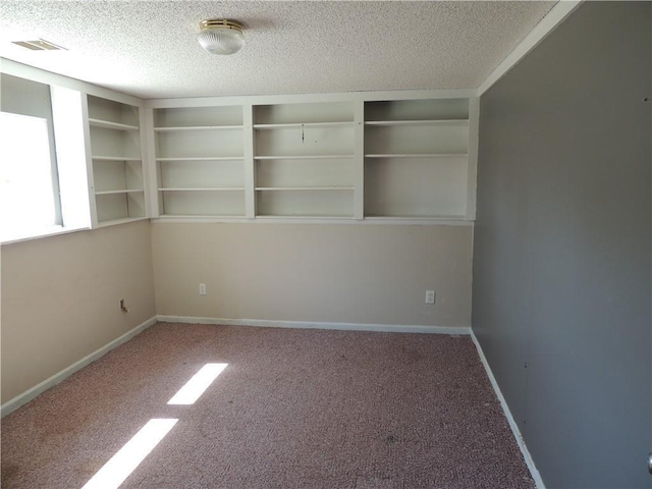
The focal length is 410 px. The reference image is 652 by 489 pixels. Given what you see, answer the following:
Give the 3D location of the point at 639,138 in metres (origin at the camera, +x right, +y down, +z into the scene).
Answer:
(0.86, -0.29, 1.11)

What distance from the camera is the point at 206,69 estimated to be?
275 cm

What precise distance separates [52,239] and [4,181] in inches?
18.3

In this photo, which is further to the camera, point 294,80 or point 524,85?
point 294,80

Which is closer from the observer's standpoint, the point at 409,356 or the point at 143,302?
the point at 409,356

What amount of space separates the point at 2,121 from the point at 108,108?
3.67 feet

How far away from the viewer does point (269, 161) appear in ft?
13.1

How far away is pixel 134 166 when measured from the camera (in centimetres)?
388

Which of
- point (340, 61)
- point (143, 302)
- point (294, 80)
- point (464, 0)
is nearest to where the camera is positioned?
point (464, 0)

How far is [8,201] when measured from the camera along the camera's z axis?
8.92 ft

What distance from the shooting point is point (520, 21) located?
6.36ft

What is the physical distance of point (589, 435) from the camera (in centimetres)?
139

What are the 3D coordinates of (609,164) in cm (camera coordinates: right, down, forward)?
(89, -25, 127)

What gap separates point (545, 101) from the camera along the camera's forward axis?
72.7 inches

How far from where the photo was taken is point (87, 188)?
3.10 meters

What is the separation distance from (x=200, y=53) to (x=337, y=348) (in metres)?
2.46

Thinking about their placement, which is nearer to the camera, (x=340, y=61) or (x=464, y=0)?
(x=464, y=0)

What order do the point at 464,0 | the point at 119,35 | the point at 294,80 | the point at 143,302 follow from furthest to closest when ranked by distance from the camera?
the point at 143,302, the point at 294,80, the point at 119,35, the point at 464,0

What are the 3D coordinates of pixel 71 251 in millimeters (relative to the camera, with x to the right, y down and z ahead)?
(-1909, 50, 3049)

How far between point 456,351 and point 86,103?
3.53 m

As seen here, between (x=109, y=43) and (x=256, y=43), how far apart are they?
78 cm

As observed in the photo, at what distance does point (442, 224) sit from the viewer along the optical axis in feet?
12.1

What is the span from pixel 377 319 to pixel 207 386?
171cm
